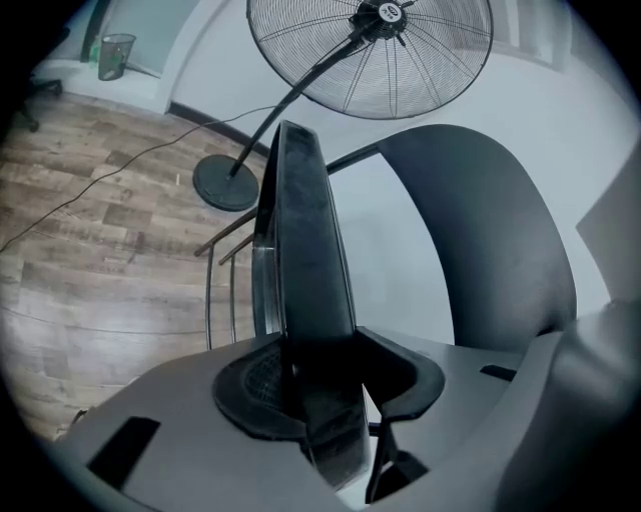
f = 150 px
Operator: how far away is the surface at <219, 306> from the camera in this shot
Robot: about 23 in
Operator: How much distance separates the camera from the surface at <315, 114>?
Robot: about 33 in
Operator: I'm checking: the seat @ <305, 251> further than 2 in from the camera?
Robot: yes
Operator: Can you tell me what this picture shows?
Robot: It is a wide-angle indoor view from a gripper around a long black object, with a black chair, a standing fan, a white wall and a small bin in the background.
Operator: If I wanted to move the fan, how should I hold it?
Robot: Unplug it, then grip the pole.
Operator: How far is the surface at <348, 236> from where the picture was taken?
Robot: about 24 in
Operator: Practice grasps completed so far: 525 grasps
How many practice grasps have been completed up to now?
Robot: So far, 525 grasps have been completed.
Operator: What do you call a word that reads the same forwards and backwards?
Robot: A word like that is called a palindrome.
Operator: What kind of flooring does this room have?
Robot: The floor has wood-look planks in brownish-grey tones.
